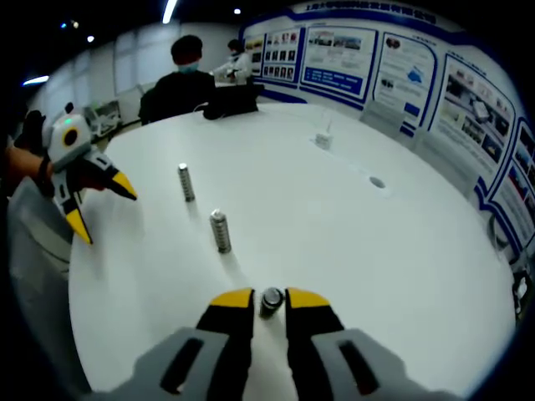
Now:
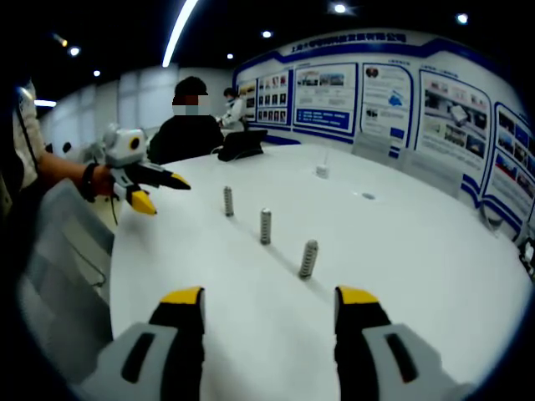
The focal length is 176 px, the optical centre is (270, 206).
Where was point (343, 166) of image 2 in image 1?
[350, 136]
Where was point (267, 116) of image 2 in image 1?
[273, 72]
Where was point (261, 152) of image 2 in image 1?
[255, 110]
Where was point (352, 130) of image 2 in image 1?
[363, 97]
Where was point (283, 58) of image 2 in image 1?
[296, 15]
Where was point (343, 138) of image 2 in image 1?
[353, 103]
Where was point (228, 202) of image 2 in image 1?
[186, 185]
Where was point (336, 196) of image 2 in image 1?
[336, 178]
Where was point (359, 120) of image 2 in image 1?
[373, 88]
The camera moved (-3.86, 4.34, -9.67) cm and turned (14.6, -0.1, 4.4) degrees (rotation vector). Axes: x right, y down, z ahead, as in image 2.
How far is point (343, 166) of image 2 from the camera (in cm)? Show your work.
Match in image 1: (350, 136)
Lens distortion: too large to triangulate
Depth by eye ≈ 69.9 cm
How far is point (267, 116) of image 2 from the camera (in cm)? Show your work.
Match in image 1: (273, 72)
Lens distortion: too large to triangulate
Depth by eye ≈ 324.3 cm
